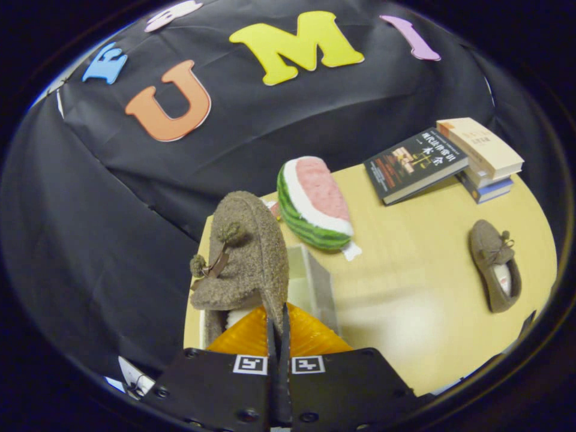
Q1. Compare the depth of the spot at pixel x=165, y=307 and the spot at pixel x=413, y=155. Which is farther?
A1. the spot at pixel x=165, y=307

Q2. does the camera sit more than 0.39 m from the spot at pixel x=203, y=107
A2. yes

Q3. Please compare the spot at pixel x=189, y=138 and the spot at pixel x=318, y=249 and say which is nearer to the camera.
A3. the spot at pixel x=318, y=249

